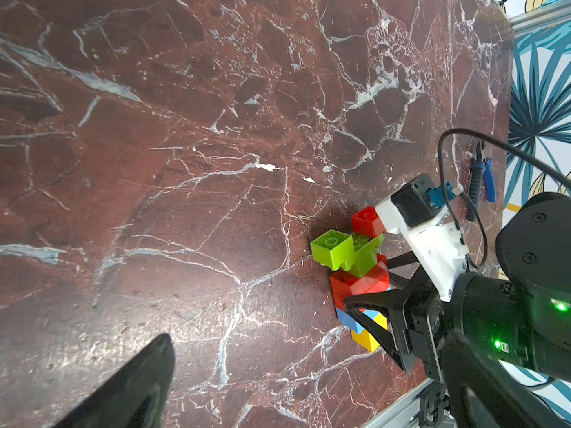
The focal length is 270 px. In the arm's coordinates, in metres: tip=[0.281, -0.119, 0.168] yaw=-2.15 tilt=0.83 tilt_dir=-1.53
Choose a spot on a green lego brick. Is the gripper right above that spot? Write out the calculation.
Green lego brick: pixel (332, 246)
Spot straight below the gripper: (177, 255)
Offset right in the picture ≈ 0.135 m
Offset up in the picture ≈ -0.009 m (as if seen from straight overhead; perspective puts the point's pixel above the landing spot)
Picture right, in the arm's axes = (cos(yaw), sin(yaw)) = (cos(-2.15), sin(-2.15)) = (-0.547, -0.837)
Picture up, in the arm's axes = (-sin(yaw), cos(yaw)) = (0.837, -0.547)
Move = offset right · picture right + offset up · picture up = 0.135 · (-0.547, -0.837) + (-0.009) · (0.837, -0.547) = (-0.081, -0.108) m
Goal = tip + move = (0.281, -0.119) + (-0.081, -0.108) = (0.200, -0.227) m
Length of the move = √((-0.081)² + (-0.108)²) = 0.135 m
Lined up (within 0.02 m)? 0.135 ≥ 0.02, so no
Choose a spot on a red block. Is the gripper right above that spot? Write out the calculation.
Red block: pixel (367, 225)
Spot straight below the gripper: (177, 255)
Offset right in the picture ≈ 0.190 m
Offset up in the picture ≈ 0.006 m
Picture right, in the arm's axes = (cos(yaw), sin(yaw)) = (cos(-2.15), sin(-2.15)) = (-0.547, -0.837)
Picture up, in the arm's axes = (-sin(yaw), cos(yaw)) = (0.837, -0.547)
Move = offset right · picture right + offset up · picture up = 0.190 · (-0.547, -0.837) + 0.006 · (0.837, -0.547) = (-0.099, -0.162) m
Goal = tip + move = (0.281, -0.119) + (-0.099, -0.162) = (0.182, -0.281) m
Length of the move = √((-0.099)² + (-0.162)²) = 0.190 m
Lined up (within 0.02 m)? 0.190 ≥ 0.02, so no
